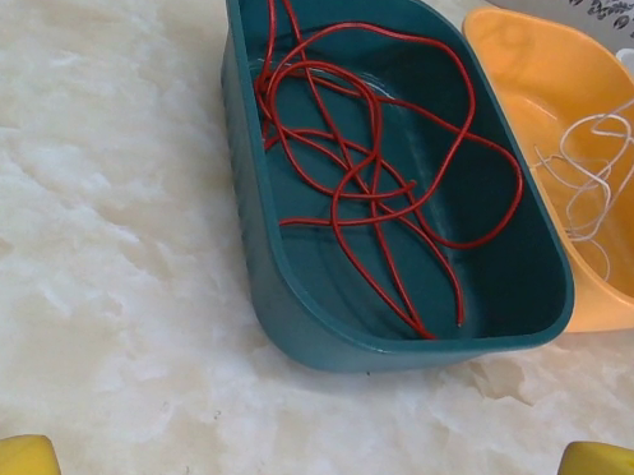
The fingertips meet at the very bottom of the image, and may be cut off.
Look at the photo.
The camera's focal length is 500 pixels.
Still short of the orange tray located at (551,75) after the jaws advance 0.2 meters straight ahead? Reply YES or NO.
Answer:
YES
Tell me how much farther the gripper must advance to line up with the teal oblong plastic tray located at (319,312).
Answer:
93 millimeters or so.
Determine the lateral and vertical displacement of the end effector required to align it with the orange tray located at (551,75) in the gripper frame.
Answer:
The gripper should go 205 millimeters right and 43 millimeters up.
